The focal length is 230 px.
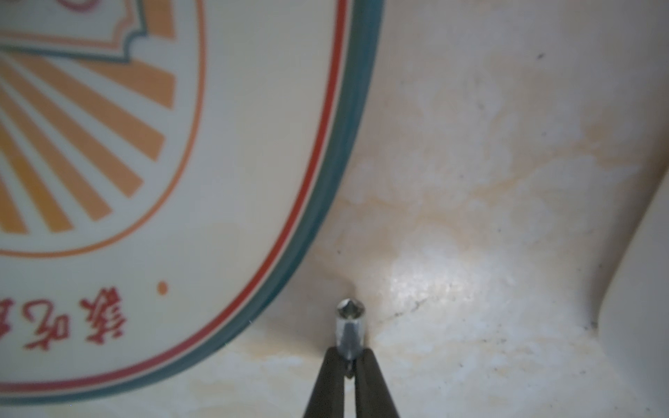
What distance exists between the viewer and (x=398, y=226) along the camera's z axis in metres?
0.075

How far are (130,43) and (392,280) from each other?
3.60 inches

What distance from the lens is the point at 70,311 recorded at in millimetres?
71

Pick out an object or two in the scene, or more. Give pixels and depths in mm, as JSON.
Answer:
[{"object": "beige desktop", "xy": [489, 181], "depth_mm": 70}]

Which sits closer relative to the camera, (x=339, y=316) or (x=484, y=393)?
(x=339, y=316)

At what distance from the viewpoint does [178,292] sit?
2.65 inches

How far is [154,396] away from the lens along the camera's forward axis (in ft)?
0.342

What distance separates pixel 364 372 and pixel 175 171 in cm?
8.0

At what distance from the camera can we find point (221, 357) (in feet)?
0.314

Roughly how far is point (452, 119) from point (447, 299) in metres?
0.058

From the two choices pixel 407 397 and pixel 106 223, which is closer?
pixel 106 223

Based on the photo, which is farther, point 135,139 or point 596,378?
point 596,378

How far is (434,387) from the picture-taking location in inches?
4.09

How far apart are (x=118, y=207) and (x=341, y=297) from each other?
0.235 ft

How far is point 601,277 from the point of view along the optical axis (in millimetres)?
83

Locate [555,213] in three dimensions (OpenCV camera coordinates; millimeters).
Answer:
(68, -1, 74)

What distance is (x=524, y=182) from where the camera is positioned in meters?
0.070

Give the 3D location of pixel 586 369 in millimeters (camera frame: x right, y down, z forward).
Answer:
(107, 61, 100)
